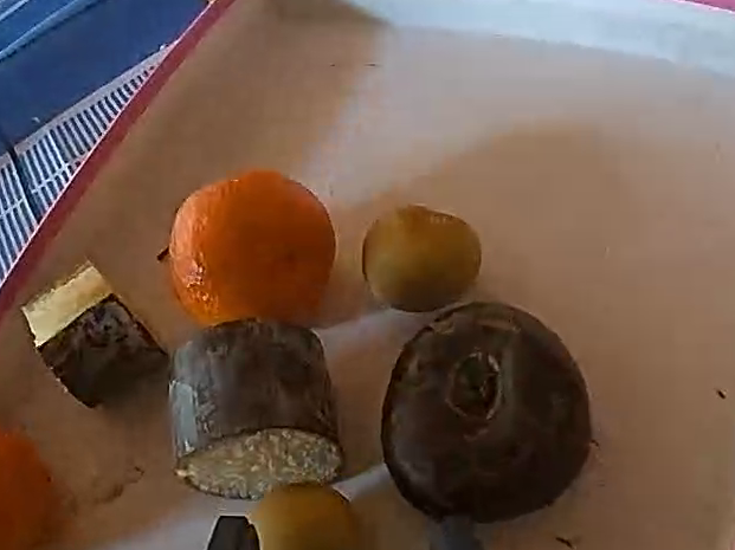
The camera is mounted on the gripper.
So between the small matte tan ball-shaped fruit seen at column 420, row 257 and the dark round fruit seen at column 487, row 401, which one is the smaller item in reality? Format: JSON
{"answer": "small matte tan ball-shaped fruit"}
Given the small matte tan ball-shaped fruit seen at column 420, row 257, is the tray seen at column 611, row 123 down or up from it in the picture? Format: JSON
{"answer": "up"}
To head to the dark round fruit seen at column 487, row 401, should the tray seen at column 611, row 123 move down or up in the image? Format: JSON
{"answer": "down"}
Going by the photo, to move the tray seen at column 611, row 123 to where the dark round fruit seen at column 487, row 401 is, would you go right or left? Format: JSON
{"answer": "left"}
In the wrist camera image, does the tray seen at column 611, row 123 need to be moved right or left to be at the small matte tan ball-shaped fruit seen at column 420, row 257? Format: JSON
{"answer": "left"}
